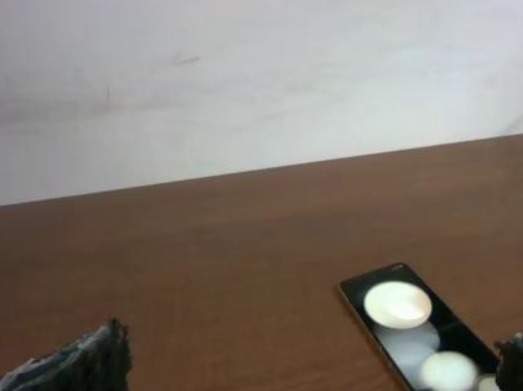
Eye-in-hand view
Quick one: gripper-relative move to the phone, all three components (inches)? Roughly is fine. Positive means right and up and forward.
+3, -6, +5

